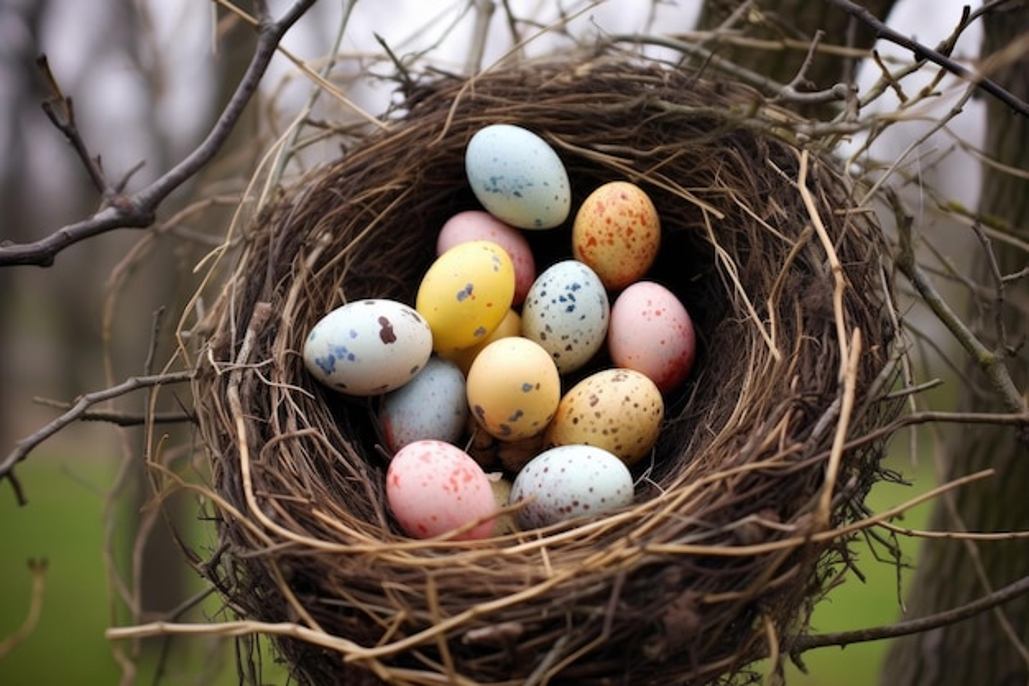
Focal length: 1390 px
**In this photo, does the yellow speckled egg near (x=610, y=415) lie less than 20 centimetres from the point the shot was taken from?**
no

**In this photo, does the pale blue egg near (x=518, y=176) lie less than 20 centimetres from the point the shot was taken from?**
no

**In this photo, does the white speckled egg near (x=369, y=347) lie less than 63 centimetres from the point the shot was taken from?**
yes

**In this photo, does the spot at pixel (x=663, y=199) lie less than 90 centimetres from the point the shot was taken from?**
yes

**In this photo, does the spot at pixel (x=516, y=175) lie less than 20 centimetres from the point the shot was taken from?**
no

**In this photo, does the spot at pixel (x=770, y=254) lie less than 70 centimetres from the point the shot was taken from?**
yes

